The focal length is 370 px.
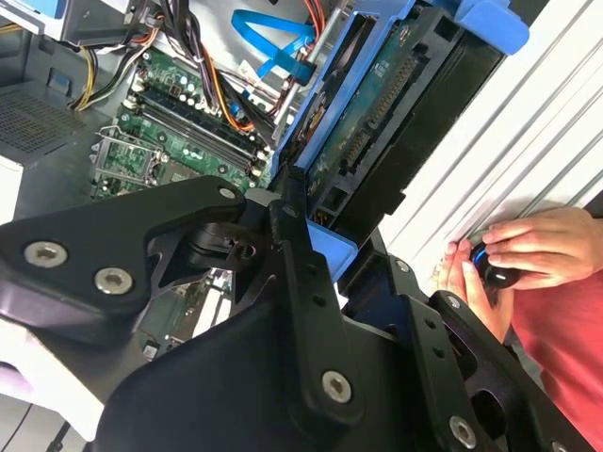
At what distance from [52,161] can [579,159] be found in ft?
1.84

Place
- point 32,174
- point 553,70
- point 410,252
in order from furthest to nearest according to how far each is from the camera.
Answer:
point 410,252, point 553,70, point 32,174

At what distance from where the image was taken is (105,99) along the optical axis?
1.349 ft

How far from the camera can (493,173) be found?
17.60 inches

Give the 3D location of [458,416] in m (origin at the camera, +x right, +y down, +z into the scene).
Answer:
(0.031, 0.038, 0.072)

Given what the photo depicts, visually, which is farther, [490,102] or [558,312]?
[558,312]

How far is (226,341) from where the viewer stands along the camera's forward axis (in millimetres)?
72

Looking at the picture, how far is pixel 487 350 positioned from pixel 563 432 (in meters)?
0.02

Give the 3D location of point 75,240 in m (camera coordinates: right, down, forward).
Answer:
(-0.043, 0.003, 0.072)

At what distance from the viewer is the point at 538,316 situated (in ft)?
2.28

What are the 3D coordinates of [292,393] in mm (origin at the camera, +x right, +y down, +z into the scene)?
(-1, 29, 64)

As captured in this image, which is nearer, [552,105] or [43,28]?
[43,28]

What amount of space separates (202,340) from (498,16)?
3.96 inches

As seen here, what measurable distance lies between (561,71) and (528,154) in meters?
0.09

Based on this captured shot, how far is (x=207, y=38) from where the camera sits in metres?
0.39

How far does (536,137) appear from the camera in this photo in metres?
0.42

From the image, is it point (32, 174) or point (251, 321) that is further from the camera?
point (32, 174)

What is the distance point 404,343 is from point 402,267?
0.04 meters

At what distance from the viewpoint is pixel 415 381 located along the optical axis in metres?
0.08

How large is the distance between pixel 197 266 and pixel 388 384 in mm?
61

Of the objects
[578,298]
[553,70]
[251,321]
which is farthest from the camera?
[578,298]

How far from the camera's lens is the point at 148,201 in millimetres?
92

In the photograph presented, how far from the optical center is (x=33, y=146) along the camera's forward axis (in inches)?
12.39
